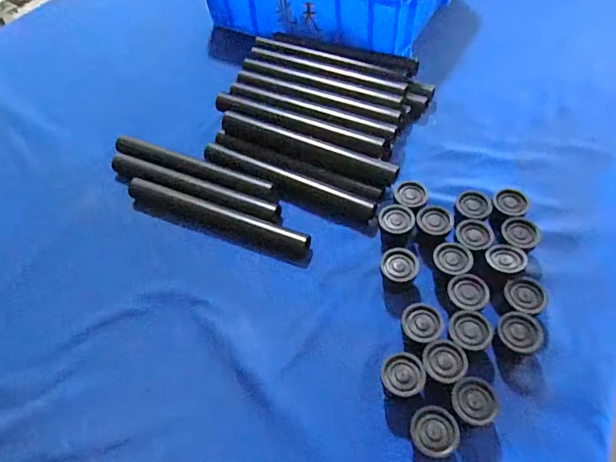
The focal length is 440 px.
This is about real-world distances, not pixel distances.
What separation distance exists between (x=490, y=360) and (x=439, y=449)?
0.100 metres

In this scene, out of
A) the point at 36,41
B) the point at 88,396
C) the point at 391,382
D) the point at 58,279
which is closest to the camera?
the point at 391,382

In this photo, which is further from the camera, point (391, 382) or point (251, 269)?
point (251, 269)

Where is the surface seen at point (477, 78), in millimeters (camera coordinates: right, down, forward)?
(238, -214, 620)

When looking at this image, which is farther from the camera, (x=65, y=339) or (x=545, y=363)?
(x=65, y=339)

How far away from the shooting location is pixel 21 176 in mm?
571

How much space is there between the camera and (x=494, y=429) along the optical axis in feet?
1.168

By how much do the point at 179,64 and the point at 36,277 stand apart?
40.5 centimetres

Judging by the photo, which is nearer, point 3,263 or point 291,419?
point 291,419

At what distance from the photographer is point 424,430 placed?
33.8cm

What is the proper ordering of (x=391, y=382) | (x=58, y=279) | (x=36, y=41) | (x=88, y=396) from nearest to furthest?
(x=391, y=382) < (x=88, y=396) < (x=58, y=279) < (x=36, y=41)

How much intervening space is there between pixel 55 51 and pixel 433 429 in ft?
2.611

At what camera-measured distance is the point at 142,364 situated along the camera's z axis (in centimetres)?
41.5

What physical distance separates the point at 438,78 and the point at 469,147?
5.31 inches

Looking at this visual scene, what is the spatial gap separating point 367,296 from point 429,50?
0.404 metres

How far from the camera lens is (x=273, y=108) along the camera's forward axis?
1.777 ft

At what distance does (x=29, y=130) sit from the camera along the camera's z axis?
62.1cm

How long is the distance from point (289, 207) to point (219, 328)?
0.493 ft

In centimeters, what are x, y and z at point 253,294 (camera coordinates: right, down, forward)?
(-5.4, 6.3, 43.8)

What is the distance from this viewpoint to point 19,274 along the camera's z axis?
0.490 meters

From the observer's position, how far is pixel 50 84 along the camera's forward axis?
691mm

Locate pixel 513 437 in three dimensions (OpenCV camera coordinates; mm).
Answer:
(165, 166, 356)

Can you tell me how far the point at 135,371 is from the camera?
0.411m
